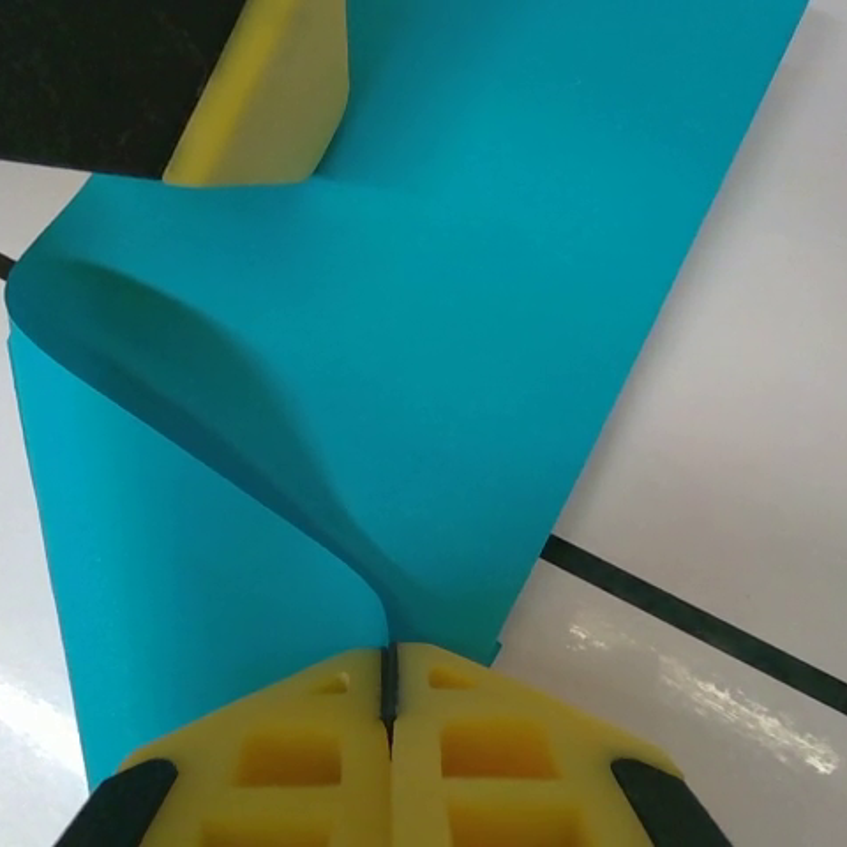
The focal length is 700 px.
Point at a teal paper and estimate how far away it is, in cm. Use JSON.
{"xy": [362, 366], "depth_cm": 10.7}
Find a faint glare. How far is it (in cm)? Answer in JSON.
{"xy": [25, 713], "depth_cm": 11.1}
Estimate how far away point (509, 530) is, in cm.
10.2
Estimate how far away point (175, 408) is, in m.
0.110
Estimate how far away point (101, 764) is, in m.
0.106
